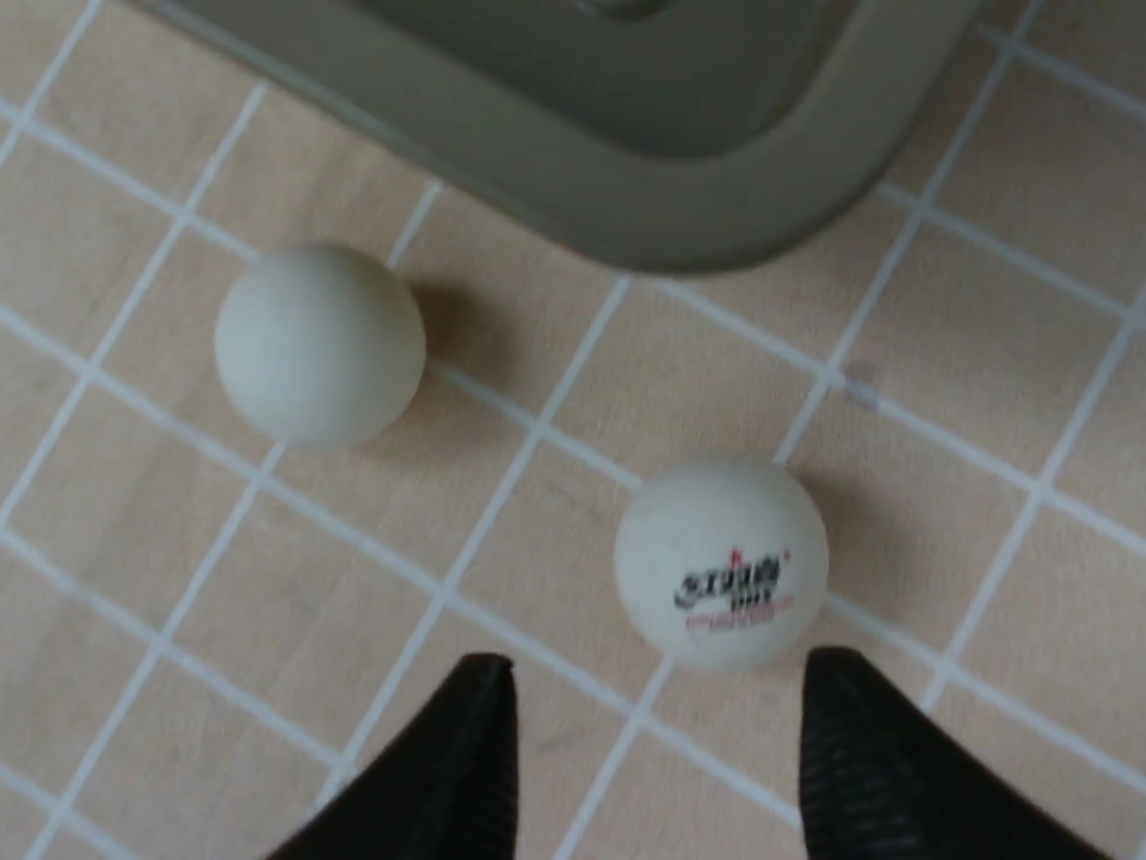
What's the grasp width for the matte white plastic ball at x=322, y=332? Measure in m. Tell me briefly.

Best guess: 0.039m.

Range to the matte white plastic ball at x=322, y=332? Measure in m. Tell me briefly.

I'd estimate 0.201m.

